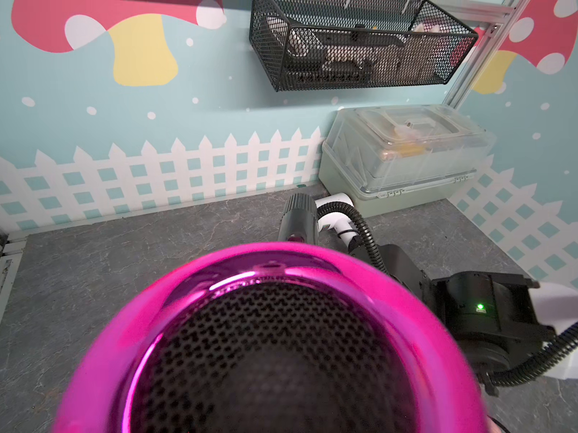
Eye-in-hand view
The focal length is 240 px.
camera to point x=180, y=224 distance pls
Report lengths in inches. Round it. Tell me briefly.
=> Looking through the camera, point x=180, y=224 is about 22 in away.
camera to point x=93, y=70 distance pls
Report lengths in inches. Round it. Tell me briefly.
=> Looking through the camera, point x=93, y=70 is about 15 in away.
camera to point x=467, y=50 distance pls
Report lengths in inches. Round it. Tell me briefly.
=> Looking through the camera, point x=467, y=50 is about 17 in away.
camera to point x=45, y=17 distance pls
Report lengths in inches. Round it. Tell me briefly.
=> Looking through the camera, point x=45, y=17 is about 12 in away.
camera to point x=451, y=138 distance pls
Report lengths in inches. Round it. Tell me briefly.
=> Looking through the camera, point x=451, y=138 is about 24 in away.
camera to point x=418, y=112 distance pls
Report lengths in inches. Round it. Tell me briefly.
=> Looking through the camera, point x=418, y=112 is about 27 in away.
